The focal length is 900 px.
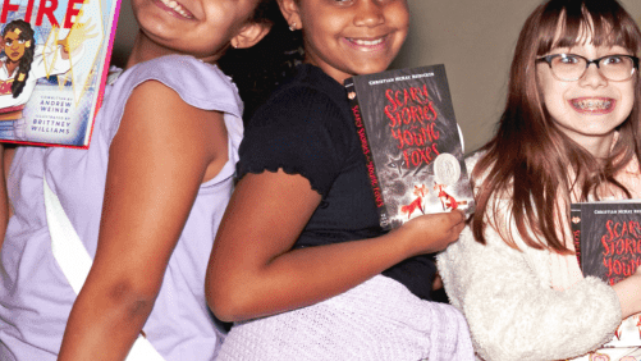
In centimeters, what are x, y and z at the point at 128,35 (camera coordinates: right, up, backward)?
(-101, 76, -471)

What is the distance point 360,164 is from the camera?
141 cm

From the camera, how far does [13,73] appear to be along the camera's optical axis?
4.69ft

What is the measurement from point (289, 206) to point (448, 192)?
0.28 m

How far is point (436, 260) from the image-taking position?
1662mm

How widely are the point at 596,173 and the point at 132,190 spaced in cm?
97

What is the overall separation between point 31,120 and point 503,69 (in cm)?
292

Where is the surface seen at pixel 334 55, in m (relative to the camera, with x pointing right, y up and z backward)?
(0.02, 0.21, -1.52)

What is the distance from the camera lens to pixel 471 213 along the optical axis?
4.75 ft

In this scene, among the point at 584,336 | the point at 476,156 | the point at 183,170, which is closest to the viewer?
the point at 183,170

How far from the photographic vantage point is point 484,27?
402 centimetres

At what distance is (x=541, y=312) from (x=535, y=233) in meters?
0.18

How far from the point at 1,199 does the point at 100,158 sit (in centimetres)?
32

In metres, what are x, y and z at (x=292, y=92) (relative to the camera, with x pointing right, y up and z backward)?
(-0.04, 0.14, -1.42)

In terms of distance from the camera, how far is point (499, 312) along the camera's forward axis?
1.54 m

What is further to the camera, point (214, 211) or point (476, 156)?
point (476, 156)

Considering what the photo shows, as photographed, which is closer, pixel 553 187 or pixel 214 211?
pixel 214 211

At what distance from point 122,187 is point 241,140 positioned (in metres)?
0.23

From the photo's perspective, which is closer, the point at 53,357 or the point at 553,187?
the point at 53,357

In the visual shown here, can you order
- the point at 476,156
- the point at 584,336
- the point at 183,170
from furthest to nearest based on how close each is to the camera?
the point at 476,156, the point at 584,336, the point at 183,170

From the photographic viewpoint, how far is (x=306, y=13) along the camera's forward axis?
5.04 ft

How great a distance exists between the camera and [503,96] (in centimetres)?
390

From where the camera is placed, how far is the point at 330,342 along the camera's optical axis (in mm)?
1313
